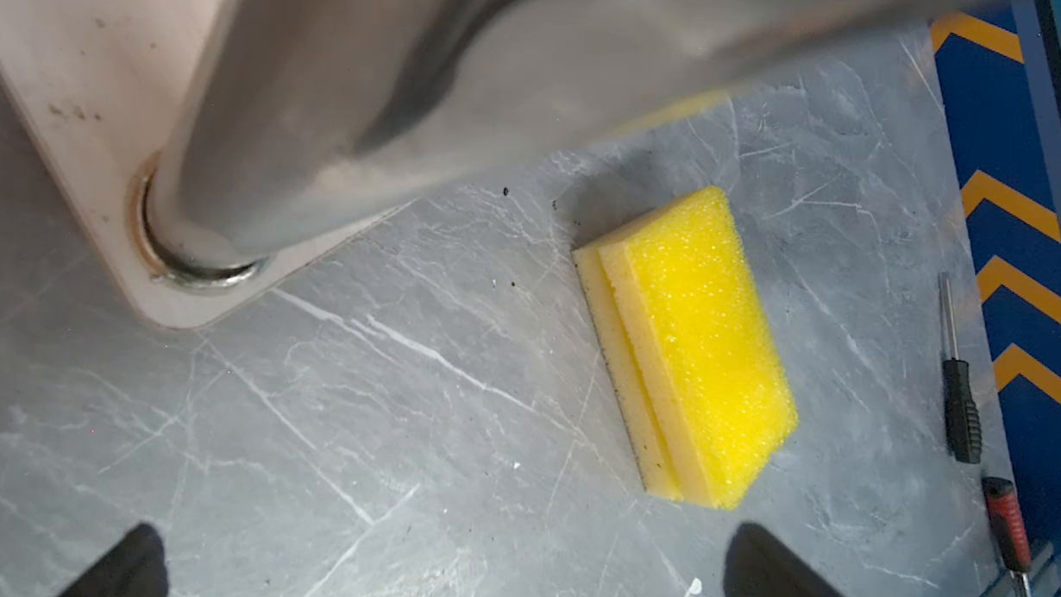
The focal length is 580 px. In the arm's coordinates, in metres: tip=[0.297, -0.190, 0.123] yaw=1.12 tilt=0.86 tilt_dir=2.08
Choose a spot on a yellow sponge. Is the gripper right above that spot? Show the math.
Yellow sponge: pixel (679, 316)
Going straight down, the gripper lands at: (259, 460)
Offset right in the image ≈ 0.160 m
Offset up in the image ≈ 0.046 m
Image right, in the arm's axes = (cos(yaw), sin(yaw)) = (cos(1.12), sin(1.12)) = (0.436, 0.900)
Image up, in the arm's axes = (-sin(yaw), cos(yaw)) = (-0.900, 0.436)
Move = offset right · image right + offset up · image up = 0.160 · (0.436, 0.900) + 0.046 · (-0.900, 0.436) = (0.028, 0.164) m
New position = tip + move = (0.297, -0.190) + (0.028, 0.164) = (0.325, -0.026) m
Distance to move = √(0.028² + 0.164²) = 0.166 m
Lined up (within 0.02 m)? 0.166 ≥ 0.02, so no
